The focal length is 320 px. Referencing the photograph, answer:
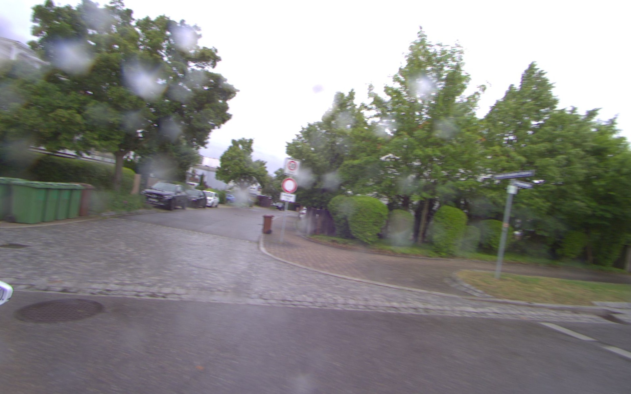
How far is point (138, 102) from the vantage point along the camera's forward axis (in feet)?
37.2

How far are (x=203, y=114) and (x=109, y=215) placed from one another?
17.9ft

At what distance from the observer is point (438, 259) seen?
43.4 ft

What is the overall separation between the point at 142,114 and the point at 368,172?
11.4 meters

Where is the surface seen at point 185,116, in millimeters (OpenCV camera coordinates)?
(-5701, -3734, 14049)

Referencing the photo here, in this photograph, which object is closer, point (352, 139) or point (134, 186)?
point (352, 139)

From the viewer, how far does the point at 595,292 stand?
8.20 m

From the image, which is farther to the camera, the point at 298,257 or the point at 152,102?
the point at 152,102

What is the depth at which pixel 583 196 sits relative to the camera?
14994mm

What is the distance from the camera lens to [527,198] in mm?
14134

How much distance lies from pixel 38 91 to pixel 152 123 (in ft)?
15.4

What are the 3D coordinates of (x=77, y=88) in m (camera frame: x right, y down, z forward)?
(-8.62, -4.05, 11.67)

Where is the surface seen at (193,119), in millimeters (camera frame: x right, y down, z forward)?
(-6561, -4415, 17165)

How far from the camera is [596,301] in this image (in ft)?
24.6

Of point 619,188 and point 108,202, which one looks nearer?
point 108,202

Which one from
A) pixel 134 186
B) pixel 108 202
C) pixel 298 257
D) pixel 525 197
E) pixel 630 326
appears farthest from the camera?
pixel 134 186

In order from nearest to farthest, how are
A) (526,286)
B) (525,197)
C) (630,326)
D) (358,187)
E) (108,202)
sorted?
(630,326) < (526,286) < (108,202) < (525,197) < (358,187)

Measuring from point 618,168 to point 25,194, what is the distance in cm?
2150

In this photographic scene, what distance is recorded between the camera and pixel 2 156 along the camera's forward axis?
12089mm

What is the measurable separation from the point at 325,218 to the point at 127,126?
13.2 metres

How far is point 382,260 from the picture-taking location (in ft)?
37.1

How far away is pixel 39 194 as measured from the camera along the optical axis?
855cm

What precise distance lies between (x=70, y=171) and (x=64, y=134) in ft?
17.3
